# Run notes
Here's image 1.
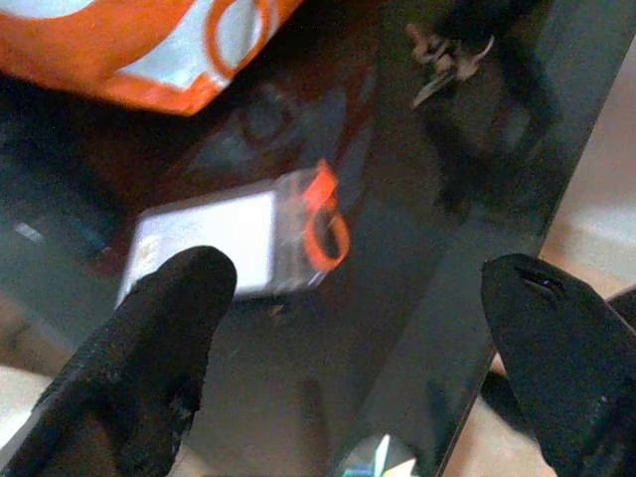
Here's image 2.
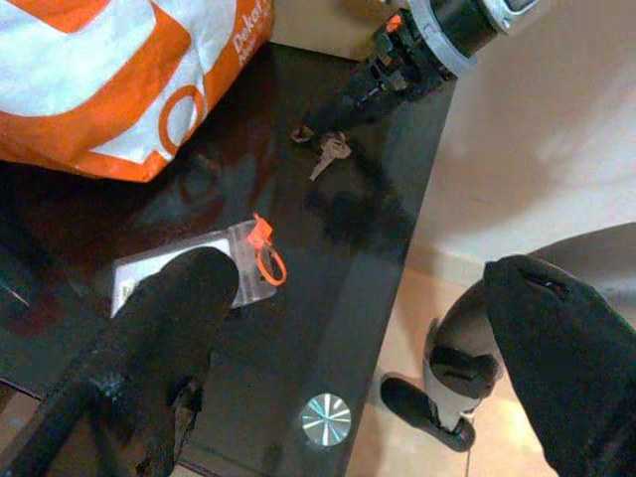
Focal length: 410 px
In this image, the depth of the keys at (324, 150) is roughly 0.361 m.
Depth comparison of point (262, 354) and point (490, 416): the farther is point (490, 416).
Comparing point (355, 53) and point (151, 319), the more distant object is point (355, 53).
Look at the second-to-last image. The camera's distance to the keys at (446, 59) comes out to 0.252 m.
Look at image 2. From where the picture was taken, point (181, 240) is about 0.304 m away.
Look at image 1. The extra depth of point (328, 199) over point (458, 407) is 0.042 m.
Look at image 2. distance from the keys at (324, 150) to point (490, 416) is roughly 0.661 m
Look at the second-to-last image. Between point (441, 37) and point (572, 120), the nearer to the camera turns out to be point (572, 120).
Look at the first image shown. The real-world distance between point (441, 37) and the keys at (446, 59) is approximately 0.022 m.
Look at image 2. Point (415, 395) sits 0.766 m from the camera.
